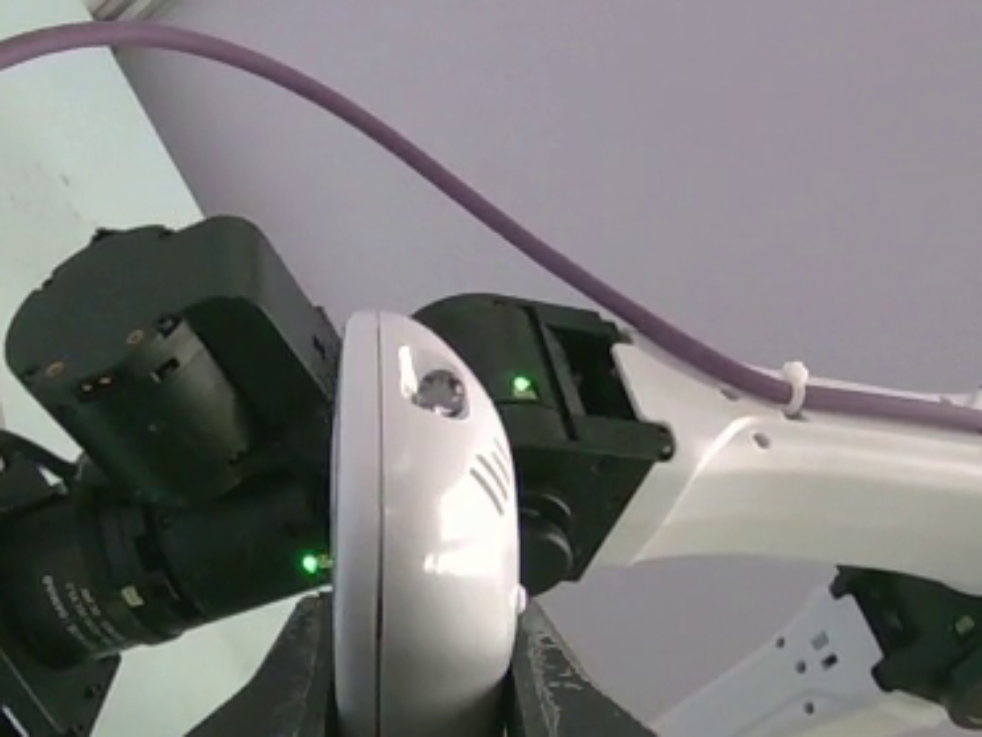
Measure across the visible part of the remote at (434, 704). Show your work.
Physical size ~ 1.8 cm
Edge pixels: (337, 705), (501, 704)
Size in pixels = sqrt((501 - 337)**2 + (705 - 704)**2) = 164 px
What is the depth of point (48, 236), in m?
0.67
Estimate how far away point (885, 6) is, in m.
0.76
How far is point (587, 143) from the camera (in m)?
0.84
